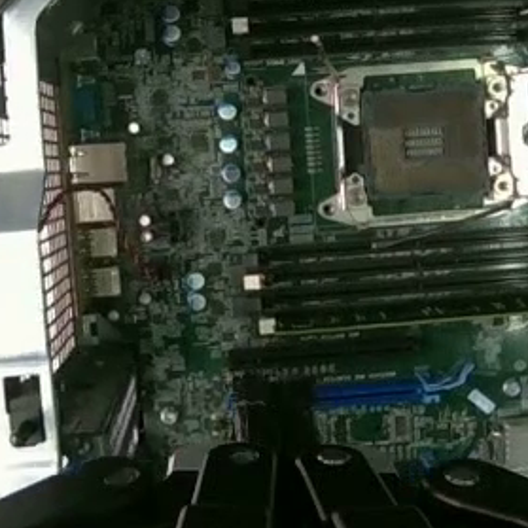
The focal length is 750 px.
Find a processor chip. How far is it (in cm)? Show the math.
Location: (424, 135)
Opposite edges: (367, 145), (488, 139)
Size in pixels = sqrt((488 - 367)^2 + (145 - 139)^2) = 121 px
True size ≈ 5.8 cm
Depth = focal length * true size / size in pixels = 750 * 5.8 / 121 = 36.0 cm
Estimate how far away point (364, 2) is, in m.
0.350
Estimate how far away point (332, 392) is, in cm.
35.5
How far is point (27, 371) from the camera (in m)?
0.204
